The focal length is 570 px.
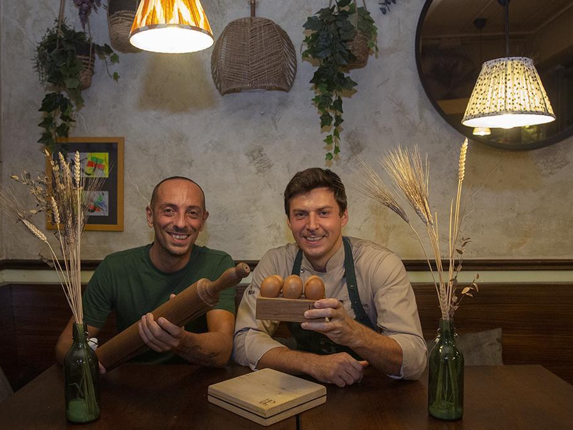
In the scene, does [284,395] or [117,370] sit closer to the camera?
[284,395]

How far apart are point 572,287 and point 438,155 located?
3.32ft

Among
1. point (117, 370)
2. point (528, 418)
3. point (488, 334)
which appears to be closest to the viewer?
point (528, 418)

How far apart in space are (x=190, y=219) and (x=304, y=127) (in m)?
1.11

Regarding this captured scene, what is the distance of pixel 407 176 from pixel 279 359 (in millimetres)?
795

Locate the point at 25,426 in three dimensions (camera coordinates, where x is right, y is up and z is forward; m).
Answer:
(-0.72, -0.58, 1.55)

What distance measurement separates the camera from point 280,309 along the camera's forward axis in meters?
1.72

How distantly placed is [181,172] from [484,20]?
6.22 feet

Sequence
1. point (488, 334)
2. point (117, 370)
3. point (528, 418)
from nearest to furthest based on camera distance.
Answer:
point (528, 418) → point (117, 370) → point (488, 334)

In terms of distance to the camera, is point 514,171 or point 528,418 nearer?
point 528,418

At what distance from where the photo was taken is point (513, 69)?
2.42m

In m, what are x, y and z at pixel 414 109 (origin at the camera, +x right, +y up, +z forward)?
(0.72, 0.60, 3.31)

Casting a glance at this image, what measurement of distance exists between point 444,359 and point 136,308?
1.41m

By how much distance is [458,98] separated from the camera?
3.23m

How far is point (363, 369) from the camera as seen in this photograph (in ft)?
6.62

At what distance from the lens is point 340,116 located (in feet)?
10.2

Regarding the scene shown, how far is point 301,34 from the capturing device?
10.9 ft

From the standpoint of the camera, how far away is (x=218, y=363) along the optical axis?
80.3 inches

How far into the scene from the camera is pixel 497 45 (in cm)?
323

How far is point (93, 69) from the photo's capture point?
329cm

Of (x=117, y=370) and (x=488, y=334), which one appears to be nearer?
(x=117, y=370)

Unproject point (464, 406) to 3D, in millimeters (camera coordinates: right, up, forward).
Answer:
(522, -562, 1721)

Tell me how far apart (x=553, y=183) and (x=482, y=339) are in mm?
981
